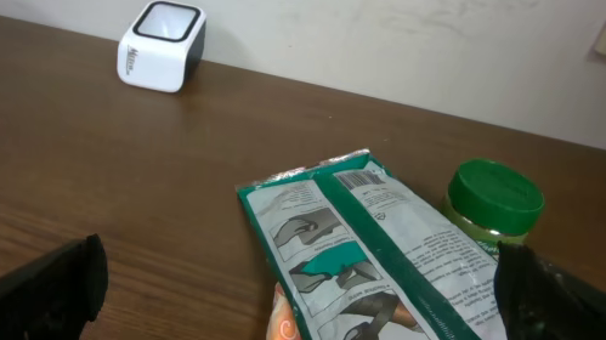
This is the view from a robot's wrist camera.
How far the fingers are from the barcode, in millimeters?
266
Relative to the gripper, how far over to the left or right is the round green lid, in millimeters? Positive means right.
+149
What's the forward offset of the round green lid from the fingertips along the tool axis, in millimeters?
167
